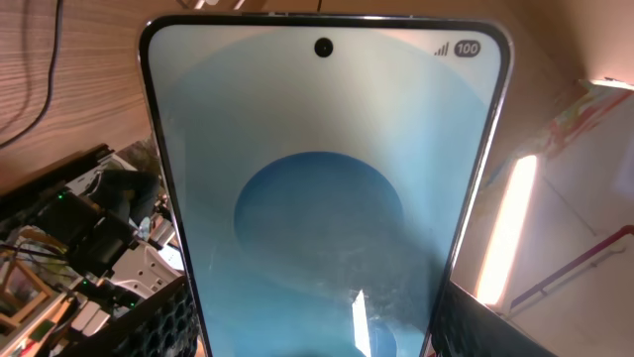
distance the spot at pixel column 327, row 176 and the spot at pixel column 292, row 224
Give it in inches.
approximately 0.6 inches

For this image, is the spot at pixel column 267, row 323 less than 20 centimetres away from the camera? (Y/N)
Y

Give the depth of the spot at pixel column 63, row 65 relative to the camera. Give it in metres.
approximately 0.317 metres

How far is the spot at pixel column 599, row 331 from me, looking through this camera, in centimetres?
approximately 204.9 centimetres

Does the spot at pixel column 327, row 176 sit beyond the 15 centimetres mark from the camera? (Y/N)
N

